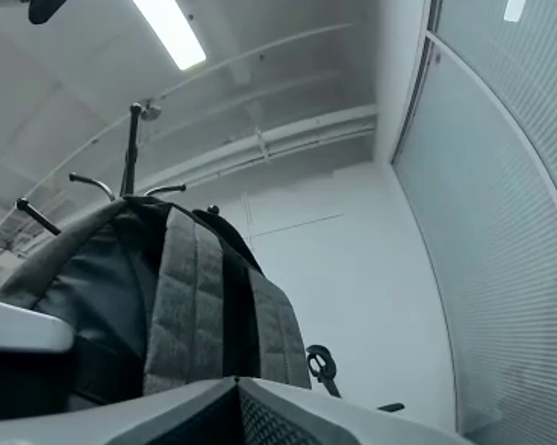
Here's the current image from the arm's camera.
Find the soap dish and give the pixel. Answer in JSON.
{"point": null}

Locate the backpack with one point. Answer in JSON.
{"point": [100, 312]}

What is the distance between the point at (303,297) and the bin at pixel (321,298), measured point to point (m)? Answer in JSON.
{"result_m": null}

